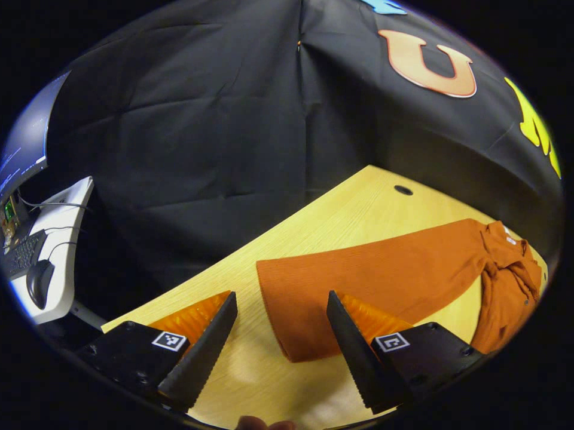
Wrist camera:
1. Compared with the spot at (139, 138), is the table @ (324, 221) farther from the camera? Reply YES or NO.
NO.
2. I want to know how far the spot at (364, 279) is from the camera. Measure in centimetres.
That's 20.0 centimetres.
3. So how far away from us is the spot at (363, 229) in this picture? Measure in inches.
11.2 inches or so.
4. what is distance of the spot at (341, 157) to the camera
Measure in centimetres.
57.7 centimetres from the camera.
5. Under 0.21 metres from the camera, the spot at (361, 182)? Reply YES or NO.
NO.
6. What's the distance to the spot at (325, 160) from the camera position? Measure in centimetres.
60.0 centimetres, roughly.
